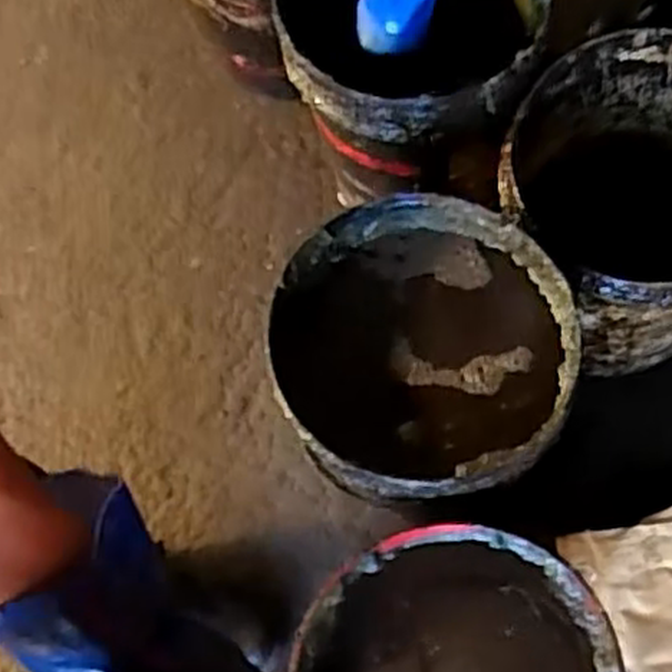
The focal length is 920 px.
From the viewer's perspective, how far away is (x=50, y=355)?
143.5 cm

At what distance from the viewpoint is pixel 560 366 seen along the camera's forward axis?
0.907 meters

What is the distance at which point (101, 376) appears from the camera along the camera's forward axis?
55.17 inches

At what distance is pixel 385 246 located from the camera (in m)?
1.002

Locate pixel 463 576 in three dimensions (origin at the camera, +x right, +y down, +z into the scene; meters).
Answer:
(0.126, 0.237, 0.879)

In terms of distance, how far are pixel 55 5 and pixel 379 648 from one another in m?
1.310

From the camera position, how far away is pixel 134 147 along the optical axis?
160.4 cm

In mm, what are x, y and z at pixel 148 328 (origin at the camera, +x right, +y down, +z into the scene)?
(-269, -6, 1416)

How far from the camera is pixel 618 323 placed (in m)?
1.045

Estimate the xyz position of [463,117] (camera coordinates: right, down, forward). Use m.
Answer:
(0.143, -0.237, 1.025)

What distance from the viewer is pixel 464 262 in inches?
38.59

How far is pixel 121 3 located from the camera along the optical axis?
1.659m

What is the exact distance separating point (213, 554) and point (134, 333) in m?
0.360

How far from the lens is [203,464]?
4.288ft
